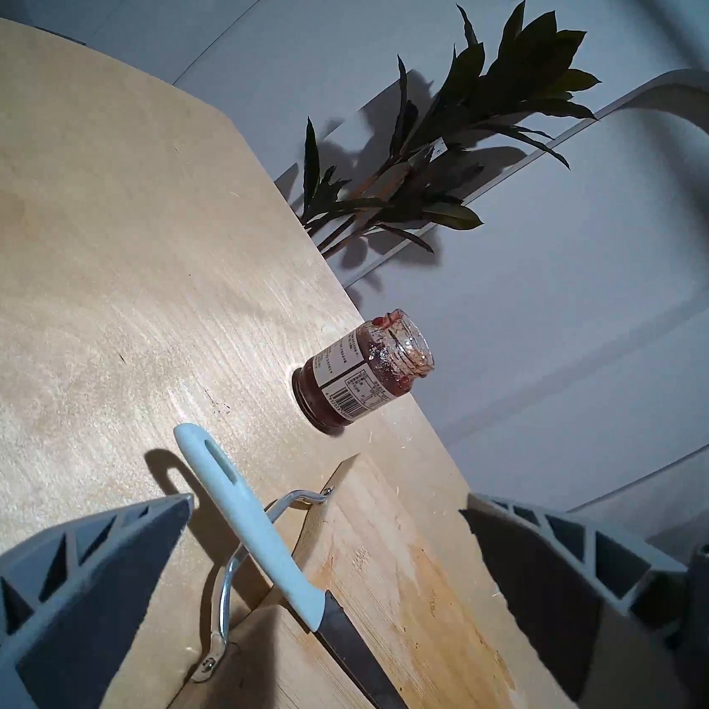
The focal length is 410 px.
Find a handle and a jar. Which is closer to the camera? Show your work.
Handle: at (244, 513), depth ≈ 16.1 cm
Jar: at (367, 369), depth ≈ 26.8 cm
Comparison: 16.1 < 26.8
Answer: handle
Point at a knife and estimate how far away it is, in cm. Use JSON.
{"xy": [319, 609], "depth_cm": 17.4}
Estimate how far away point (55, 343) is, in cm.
15.9
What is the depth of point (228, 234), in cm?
33.5
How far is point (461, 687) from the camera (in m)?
0.242
